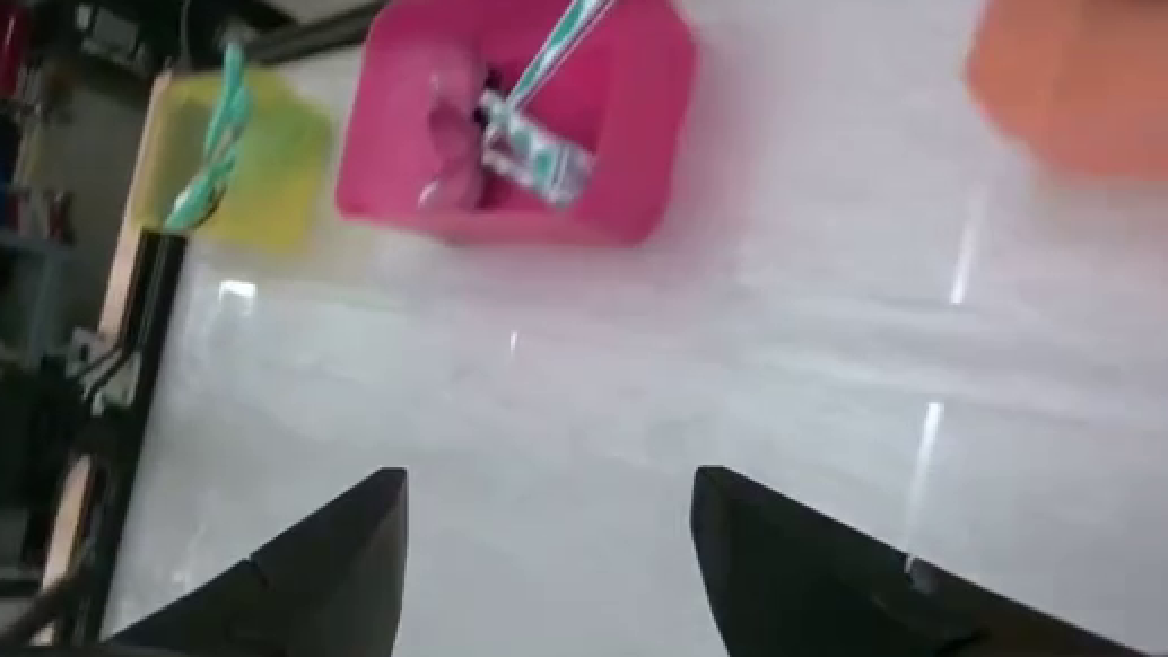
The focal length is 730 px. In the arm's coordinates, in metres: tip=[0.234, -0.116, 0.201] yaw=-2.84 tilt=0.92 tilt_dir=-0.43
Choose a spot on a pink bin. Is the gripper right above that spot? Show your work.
Pink bin: pixel (613, 102)
Spot straight below the gripper: (920, 508)
Gap right in the picture ≈ -0.078 m
Gap up in the picture ≈ 0.164 m
Picture right, in the arm's axes = (cos(yaw), sin(yaw)) = (cos(-2.84), sin(-2.84)) = (-0.955, -0.297)
Picture up, in the arm's axes = (-sin(yaw), cos(yaw)) = (0.297, -0.955)
Move = gap right × picture right + gap up × picture up = -0.078 × (-0.955, -0.297) + 0.164 × (0.297, -0.955) = (0.123, -0.133) m
New position = tip + move = (0.234, -0.116) + (0.123, -0.133) = (0.357, -0.249) m
Distance to move = √(0.123² + (-0.133)²) = 0.181 m
Lined up (within 0.02 m)? 0.181 ≥ 0.02, so no
